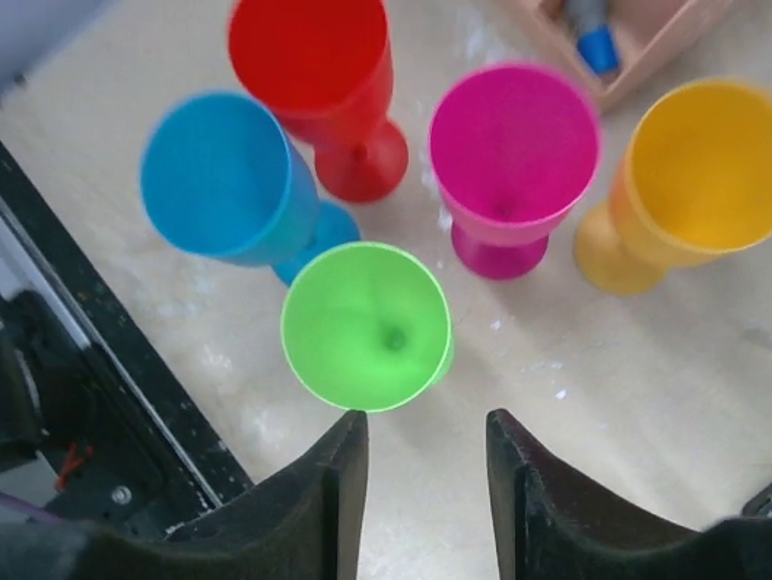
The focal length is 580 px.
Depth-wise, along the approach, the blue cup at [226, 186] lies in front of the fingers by 21 cm.
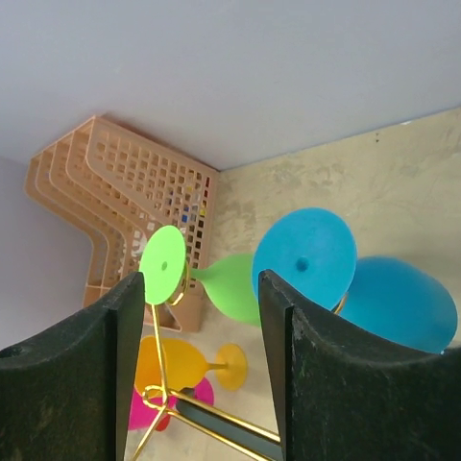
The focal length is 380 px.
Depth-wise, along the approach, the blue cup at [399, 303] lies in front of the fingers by 5 cm.
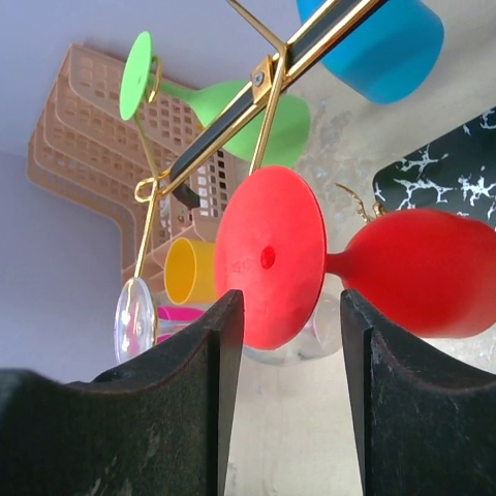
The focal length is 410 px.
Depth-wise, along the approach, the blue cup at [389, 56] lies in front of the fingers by 22 cm.
